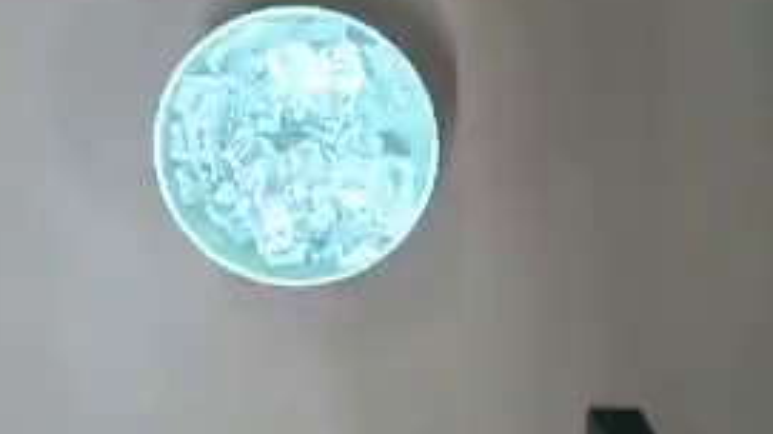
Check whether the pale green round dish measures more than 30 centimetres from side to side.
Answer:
no
